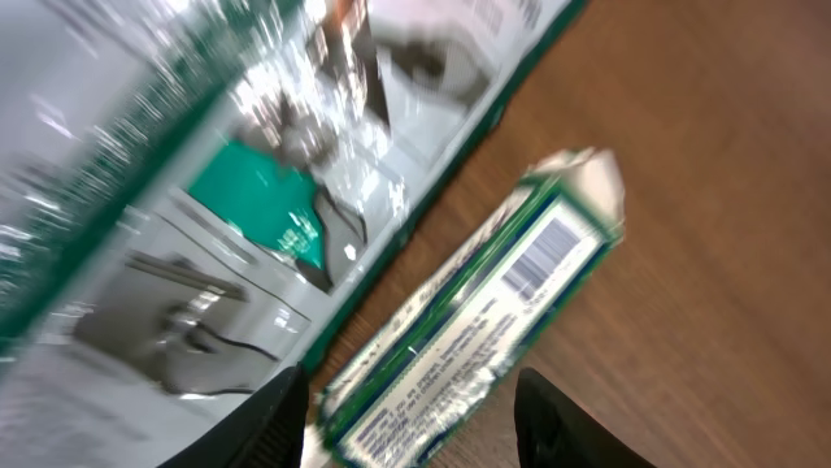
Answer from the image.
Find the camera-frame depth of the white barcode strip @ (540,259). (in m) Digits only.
0.109

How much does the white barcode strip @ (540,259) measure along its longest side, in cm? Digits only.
2.1

